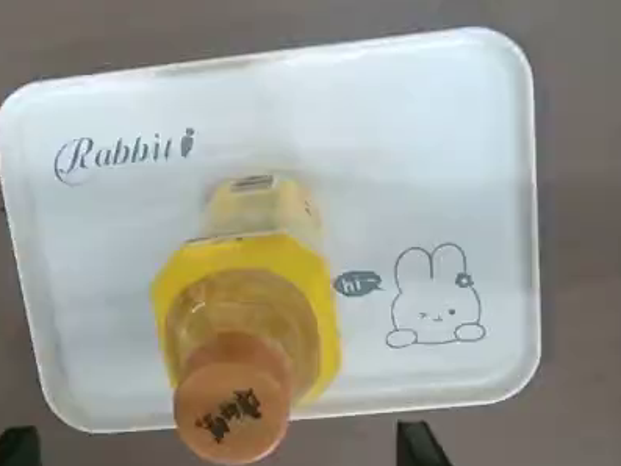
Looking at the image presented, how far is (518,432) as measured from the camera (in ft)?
1.300

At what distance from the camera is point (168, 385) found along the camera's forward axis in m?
0.382

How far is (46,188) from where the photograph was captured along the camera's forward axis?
13.83 inches

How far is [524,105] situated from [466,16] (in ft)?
0.194

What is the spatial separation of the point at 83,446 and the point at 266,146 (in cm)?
23.3

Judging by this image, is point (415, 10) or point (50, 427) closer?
point (415, 10)

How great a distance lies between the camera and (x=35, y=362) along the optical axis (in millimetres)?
378

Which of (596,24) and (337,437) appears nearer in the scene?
(596,24)

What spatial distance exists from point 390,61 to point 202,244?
0.629ft

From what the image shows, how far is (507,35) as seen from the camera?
0.341 meters

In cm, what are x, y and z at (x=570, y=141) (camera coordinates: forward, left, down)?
(35.5, -14.6, -5.2)

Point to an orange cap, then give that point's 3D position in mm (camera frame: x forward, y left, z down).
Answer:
[232,418], at (149, 19, 45)

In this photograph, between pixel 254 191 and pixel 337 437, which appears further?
pixel 337 437

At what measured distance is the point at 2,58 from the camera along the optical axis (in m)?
0.335

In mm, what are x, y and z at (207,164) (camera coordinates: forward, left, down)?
(351, 61, -40)

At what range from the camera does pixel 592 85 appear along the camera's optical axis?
0.348 m

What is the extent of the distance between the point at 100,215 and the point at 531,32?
0.267 m

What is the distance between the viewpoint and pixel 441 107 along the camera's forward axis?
13.63 inches
